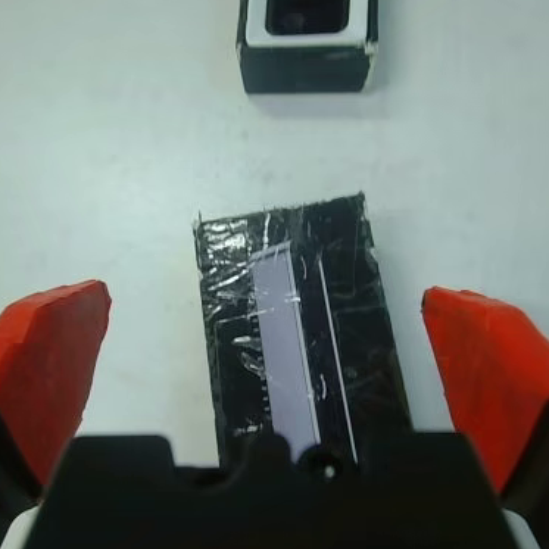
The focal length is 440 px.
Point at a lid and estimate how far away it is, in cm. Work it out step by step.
Position in the image: (292, 312)
Opposite edges: (207, 352), (390, 322)
Span in the image = sqrt((390 - 207)^2 + (352 - 322)^2) = 185 px
True span ≈ 5.6 cm
Depth = focal length * true span / span in the image = 440 * 5.6 / 185 = 13.3 cm
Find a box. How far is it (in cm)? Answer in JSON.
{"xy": [308, 27], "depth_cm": 15.4}
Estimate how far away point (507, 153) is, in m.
0.161
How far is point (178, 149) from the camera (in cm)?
17.6
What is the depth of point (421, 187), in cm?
16.2
